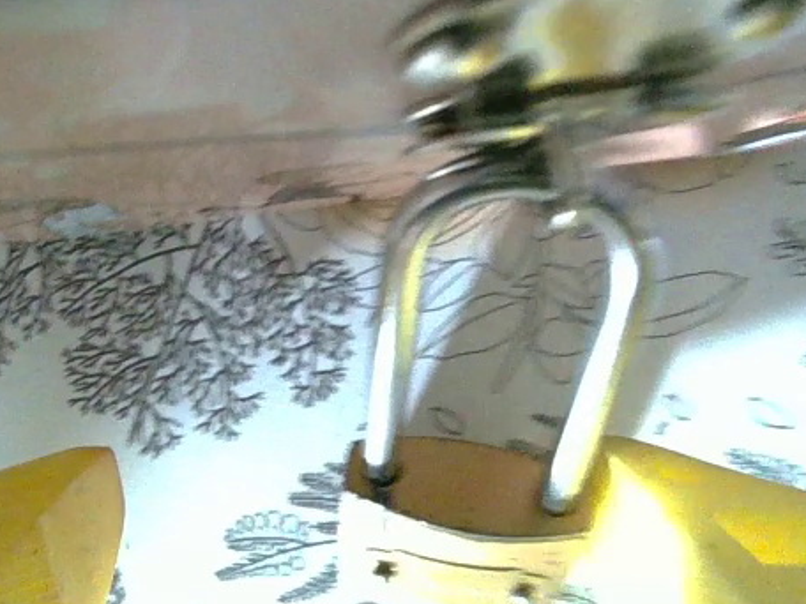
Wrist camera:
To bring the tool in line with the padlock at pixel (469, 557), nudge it right.
